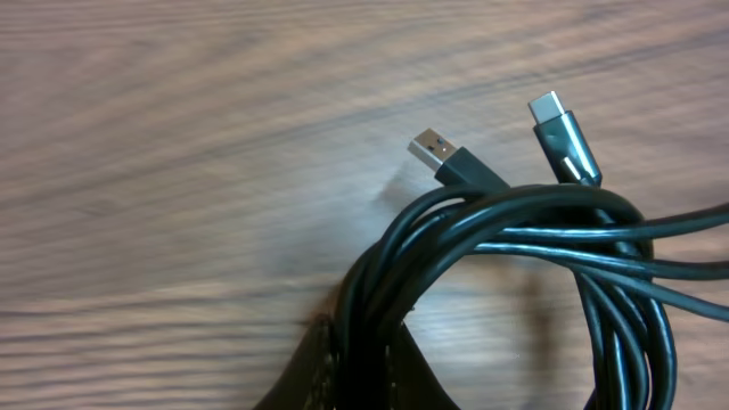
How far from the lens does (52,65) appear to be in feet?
0.592

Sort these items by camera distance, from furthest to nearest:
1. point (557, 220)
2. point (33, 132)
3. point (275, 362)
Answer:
point (33, 132) > point (275, 362) > point (557, 220)

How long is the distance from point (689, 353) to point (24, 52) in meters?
0.334

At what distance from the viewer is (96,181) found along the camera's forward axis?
16.7 cm

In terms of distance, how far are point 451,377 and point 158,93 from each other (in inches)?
7.28

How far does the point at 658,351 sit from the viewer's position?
0.345ft

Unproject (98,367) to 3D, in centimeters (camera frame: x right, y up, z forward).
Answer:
(-10.9, -6.6, 14.9)

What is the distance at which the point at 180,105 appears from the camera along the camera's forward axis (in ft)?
0.577

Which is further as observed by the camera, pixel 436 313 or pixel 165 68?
pixel 165 68

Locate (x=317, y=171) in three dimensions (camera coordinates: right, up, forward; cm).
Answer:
(-2.2, 1.6, 16.9)

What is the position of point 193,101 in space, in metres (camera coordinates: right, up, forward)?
(-0.083, 0.050, 0.176)

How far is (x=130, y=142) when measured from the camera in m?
0.171

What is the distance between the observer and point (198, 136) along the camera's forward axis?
0.172m

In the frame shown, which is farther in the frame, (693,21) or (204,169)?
(693,21)

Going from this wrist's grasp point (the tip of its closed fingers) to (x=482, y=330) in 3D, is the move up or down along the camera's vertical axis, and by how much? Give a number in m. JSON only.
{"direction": "down", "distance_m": 0.018}

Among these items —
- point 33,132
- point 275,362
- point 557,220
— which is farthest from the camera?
point 33,132

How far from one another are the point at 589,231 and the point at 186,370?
0.505ft

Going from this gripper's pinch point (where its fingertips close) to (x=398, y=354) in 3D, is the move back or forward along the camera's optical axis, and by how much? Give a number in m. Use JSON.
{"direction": "back", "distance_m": 0.024}

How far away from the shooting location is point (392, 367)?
68mm

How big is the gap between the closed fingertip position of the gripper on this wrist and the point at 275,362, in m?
0.072

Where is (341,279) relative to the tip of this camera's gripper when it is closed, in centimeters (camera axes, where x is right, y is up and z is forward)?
(-1.0, 0.2, 6.2)

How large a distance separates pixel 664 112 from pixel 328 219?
0.556 ft

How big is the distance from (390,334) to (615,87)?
174 mm

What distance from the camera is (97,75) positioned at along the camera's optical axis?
0.179 m

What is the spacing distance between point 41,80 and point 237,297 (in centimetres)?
14.6

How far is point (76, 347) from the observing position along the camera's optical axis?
0.495 ft
